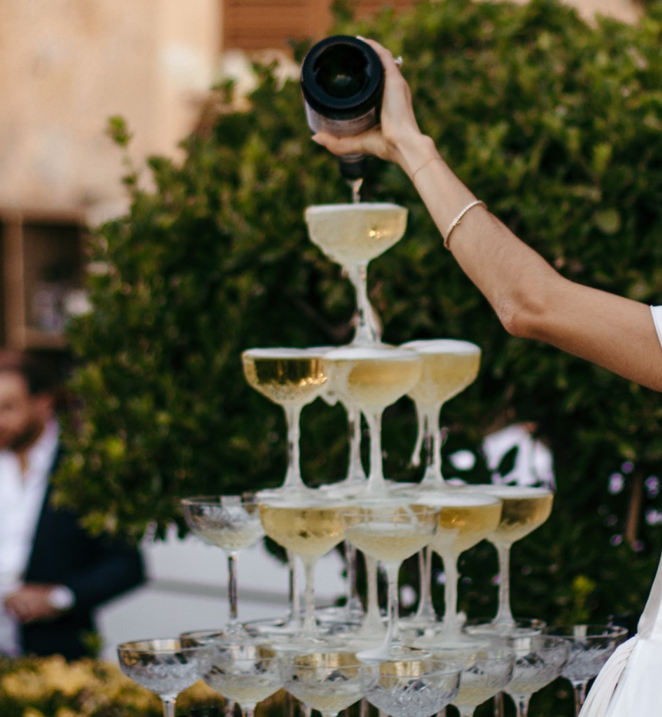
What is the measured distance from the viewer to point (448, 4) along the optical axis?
3.95m

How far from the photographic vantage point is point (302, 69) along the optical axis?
8.43ft

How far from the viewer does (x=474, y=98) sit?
372 centimetres

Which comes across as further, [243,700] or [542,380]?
[542,380]

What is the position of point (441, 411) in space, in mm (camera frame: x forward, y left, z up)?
(3656, -211, -100)

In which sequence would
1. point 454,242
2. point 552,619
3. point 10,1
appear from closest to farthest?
point 454,242 < point 552,619 < point 10,1

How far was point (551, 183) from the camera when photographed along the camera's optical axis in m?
3.60

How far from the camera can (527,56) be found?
151 inches

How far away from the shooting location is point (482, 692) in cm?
256

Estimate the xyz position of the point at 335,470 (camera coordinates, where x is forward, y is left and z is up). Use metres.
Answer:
(3.86, -0.01, -0.23)

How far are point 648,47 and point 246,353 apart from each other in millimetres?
1472

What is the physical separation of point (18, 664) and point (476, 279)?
2172 mm

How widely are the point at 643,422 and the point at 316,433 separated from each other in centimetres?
67

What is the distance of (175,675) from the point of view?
8.72ft

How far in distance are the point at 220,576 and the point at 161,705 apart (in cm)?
224

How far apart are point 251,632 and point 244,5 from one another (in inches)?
300

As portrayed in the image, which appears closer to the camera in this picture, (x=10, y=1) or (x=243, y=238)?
(x=243, y=238)

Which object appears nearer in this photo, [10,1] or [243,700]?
[243,700]

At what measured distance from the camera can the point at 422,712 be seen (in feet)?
8.01

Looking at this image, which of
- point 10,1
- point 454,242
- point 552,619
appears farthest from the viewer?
point 10,1

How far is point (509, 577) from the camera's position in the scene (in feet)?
11.7

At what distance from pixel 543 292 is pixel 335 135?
433mm

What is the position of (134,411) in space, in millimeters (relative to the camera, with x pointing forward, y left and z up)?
(3866, 392, -107)
